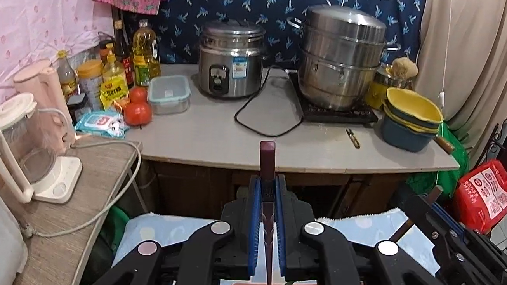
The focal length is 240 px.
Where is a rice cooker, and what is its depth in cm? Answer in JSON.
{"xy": [230, 61], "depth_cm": 77.3}
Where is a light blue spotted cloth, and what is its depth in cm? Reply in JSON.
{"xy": [174, 232], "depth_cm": 43.1}
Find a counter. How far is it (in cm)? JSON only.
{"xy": [228, 139], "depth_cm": 68.4}
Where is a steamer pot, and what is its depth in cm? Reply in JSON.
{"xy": [341, 58], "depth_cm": 68.2}
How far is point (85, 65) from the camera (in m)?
0.64
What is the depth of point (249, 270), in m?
0.07
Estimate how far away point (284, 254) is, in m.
0.07
